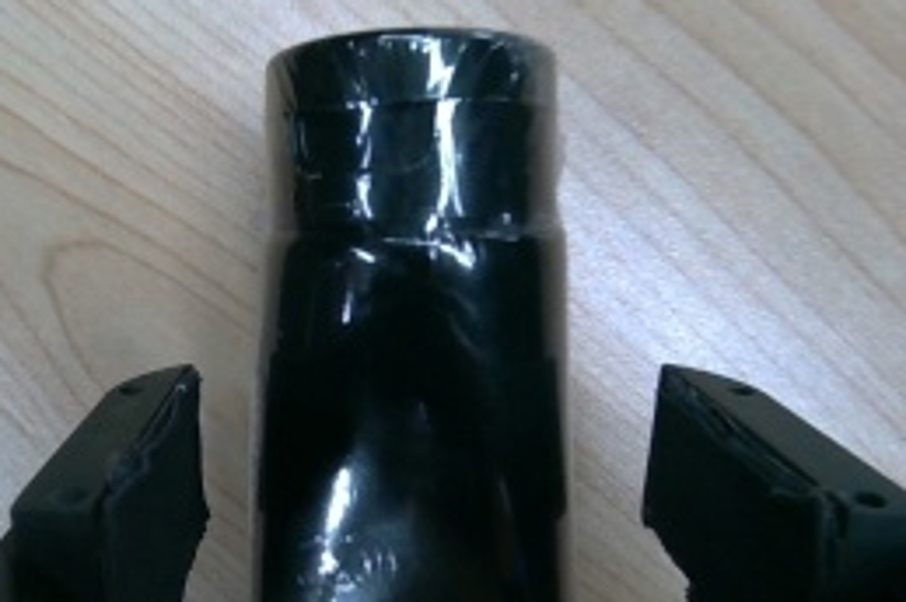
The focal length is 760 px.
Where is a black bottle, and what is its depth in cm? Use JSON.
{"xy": [411, 425], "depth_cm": 8.5}
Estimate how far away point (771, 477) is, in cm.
7.2
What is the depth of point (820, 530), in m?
0.065
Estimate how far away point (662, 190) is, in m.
0.122
